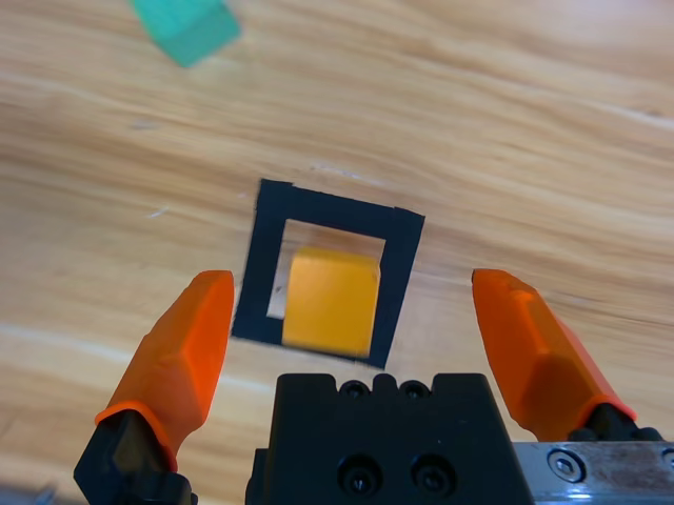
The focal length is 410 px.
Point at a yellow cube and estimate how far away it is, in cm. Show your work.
Position in the image: (333, 284)
Edge pixels: (287, 295), (375, 307)
Apparent size = √((375 - 287)² + (307 - 295)²) = 89 px
Physical size ≈ 3.8 cm
Distance from the camera = focal length × physical size / apparent size = 410 × 3.8 / 89 = 17.5 cm
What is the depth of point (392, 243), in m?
0.256
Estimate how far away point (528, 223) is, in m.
0.253
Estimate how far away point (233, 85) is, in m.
0.244
